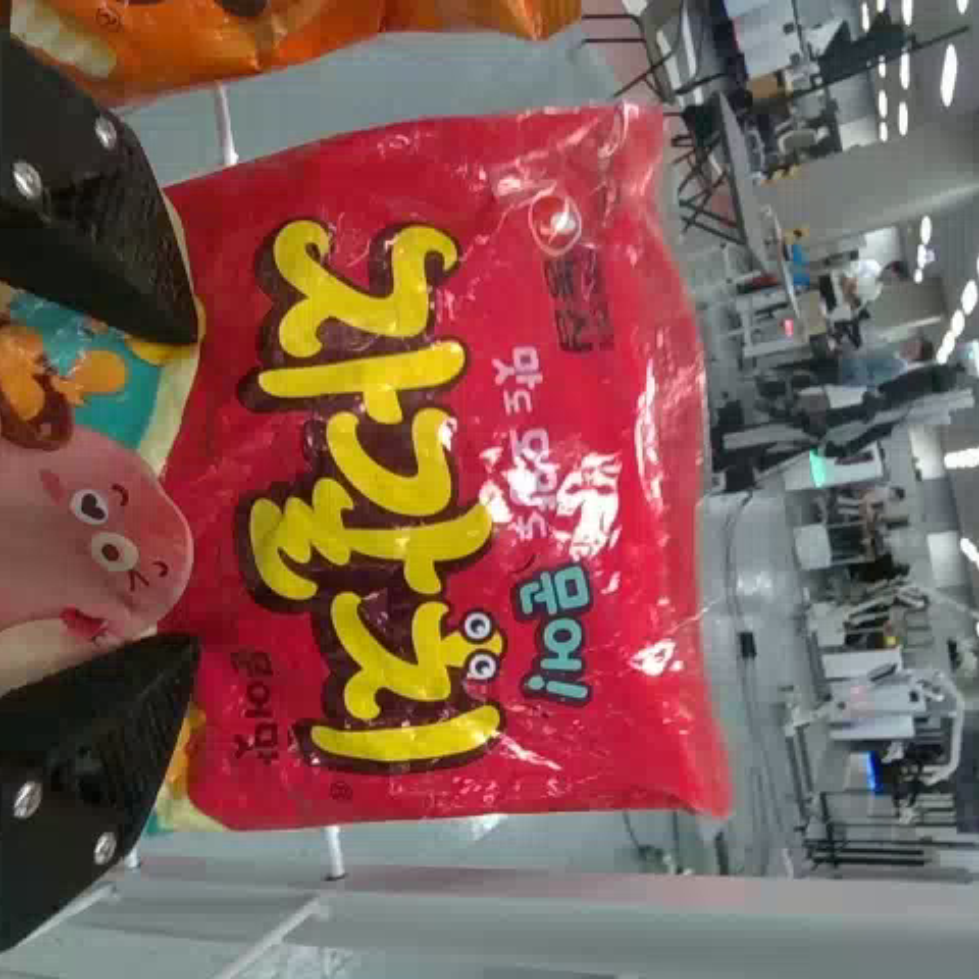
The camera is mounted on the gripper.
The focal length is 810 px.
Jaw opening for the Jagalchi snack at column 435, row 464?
~11.3 cm
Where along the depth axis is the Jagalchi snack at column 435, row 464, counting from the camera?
~16.4 cm
